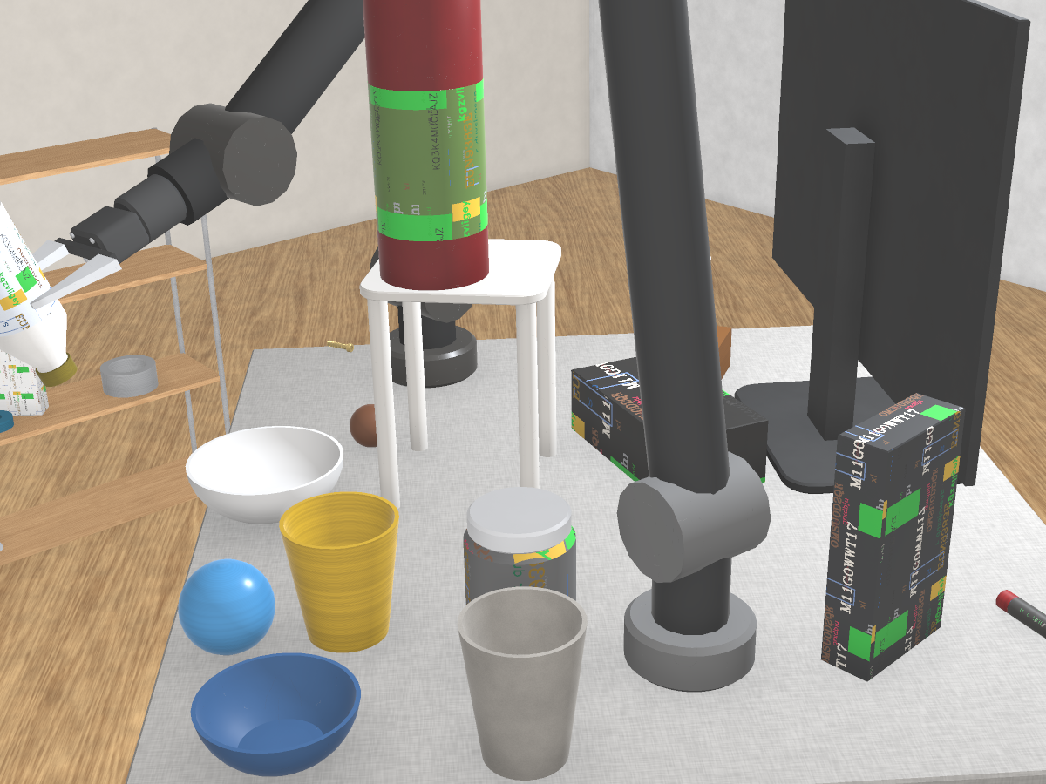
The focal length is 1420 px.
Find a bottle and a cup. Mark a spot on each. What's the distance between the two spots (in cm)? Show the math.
Bottle: at (25, 322), depth ≈ 110.3 cm
Cup: at (523, 686), depth ≈ 83.0 cm
Difference in the image plane ≈ 44.7 cm
Depth difference = 110.3 − 83.0 = 27.3 cm
Total distance = √(difference in the image plane² + depth difference²) = √(44.7² + 27.3²) = 52.4 cm
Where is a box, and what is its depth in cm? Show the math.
Location: (890, 533)
Edges: (872, 677), (904, 400)
Span in pixels = √((904 − 872)² + (677 − 400)²) = 279 px
True span ≈ 18.8 cm
Depth = focal length × true span ÷ span in pixels = 1420 × 18.8 ÷ 279 = 95.7 cm
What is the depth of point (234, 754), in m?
0.842
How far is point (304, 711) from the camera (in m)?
0.925
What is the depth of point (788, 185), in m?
1.437
